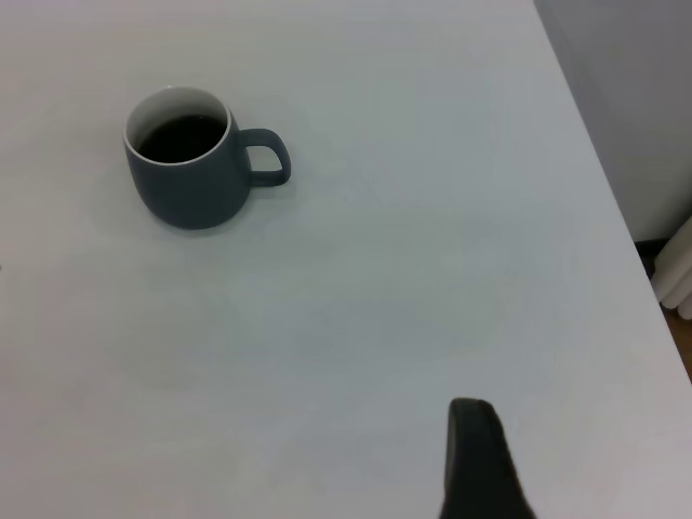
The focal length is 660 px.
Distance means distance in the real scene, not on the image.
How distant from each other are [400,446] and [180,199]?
25.4cm

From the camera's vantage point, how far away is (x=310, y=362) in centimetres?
49.9

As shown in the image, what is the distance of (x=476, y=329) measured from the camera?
519mm

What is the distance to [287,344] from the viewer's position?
0.506 m

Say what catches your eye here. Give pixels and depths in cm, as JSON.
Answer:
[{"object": "cup", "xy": [196, 183], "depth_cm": 51.1}]

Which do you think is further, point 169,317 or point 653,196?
point 653,196

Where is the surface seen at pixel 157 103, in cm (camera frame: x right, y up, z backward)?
(-15.2, 13.5, -55.0)

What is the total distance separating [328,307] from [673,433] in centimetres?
27.0

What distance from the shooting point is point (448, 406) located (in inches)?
19.16

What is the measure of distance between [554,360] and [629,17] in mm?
582

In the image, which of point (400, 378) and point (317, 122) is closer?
point (400, 378)

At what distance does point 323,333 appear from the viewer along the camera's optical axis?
512mm

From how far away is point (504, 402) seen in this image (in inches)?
19.28

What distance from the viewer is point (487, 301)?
53.2 centimetres

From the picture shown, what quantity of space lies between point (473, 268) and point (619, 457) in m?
0.177

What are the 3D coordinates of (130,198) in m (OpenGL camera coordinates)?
(-0.180, 0.057, -0.568)

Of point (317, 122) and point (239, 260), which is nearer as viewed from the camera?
point (239, 260)

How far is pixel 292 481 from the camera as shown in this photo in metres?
0.455
